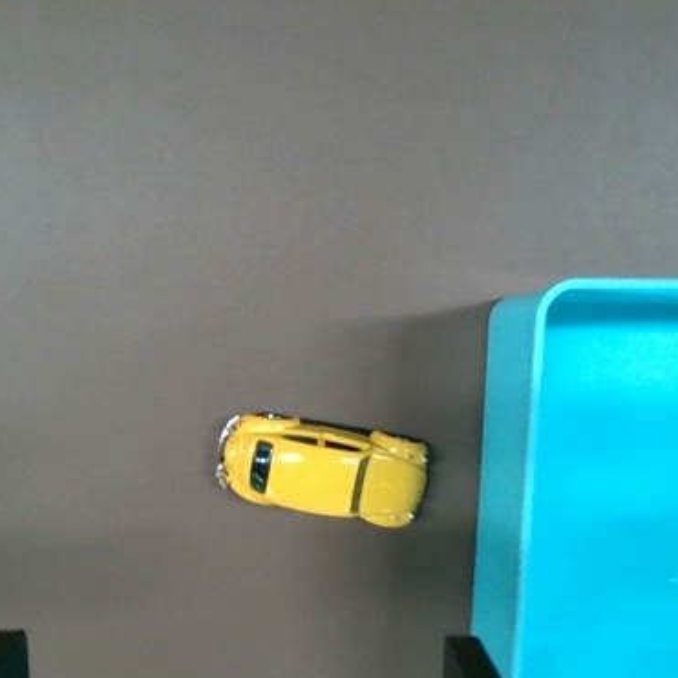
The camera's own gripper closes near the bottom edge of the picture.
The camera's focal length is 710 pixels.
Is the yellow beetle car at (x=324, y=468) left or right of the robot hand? Confirmed: right.
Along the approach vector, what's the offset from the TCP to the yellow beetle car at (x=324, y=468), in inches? Estimated 7.4in.
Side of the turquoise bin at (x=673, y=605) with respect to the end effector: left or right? Pretty sure it's right.
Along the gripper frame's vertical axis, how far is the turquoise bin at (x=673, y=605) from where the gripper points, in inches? Shift 3.4in down.
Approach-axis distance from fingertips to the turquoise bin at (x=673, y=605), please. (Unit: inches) Approx. 8.7in.
